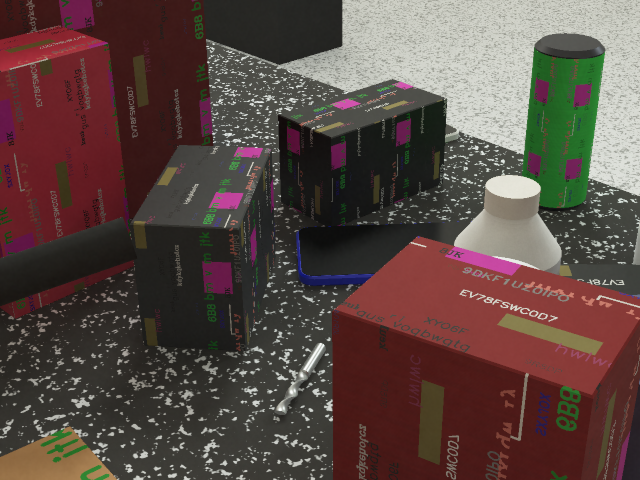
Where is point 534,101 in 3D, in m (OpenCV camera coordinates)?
(0.167, -0.108, 0.762)

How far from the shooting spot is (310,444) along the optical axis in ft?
1.793

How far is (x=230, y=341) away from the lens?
62.2cm

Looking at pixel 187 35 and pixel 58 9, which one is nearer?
pixel 58 9

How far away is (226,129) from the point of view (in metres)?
0.954

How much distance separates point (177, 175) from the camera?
0.649 meters

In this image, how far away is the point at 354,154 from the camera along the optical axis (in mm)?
754

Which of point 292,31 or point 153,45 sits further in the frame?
point 292,31

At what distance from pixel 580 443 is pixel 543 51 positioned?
1.535 ft

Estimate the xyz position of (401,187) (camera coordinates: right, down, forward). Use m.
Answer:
(0.067, -0.043, 0.806)

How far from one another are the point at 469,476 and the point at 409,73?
3.194m

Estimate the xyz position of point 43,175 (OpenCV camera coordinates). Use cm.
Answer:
(-18.1, -4.2, 63.9)

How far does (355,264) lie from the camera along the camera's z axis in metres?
0.705

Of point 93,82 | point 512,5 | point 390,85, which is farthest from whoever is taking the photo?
point 512,5

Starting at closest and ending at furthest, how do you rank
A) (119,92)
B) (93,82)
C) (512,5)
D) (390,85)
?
1. (93,82)
2. (119,92)
3. (390,85)
4. (512,5)

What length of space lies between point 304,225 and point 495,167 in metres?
0.199

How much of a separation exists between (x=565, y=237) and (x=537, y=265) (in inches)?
9.05

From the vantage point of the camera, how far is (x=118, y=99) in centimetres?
74.1

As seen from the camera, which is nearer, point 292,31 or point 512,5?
point 292,31

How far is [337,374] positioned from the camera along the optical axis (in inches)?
14.94

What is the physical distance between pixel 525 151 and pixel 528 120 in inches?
1.05

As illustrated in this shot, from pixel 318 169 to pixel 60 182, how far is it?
0.664 feet

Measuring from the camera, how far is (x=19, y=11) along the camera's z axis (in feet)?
2.166
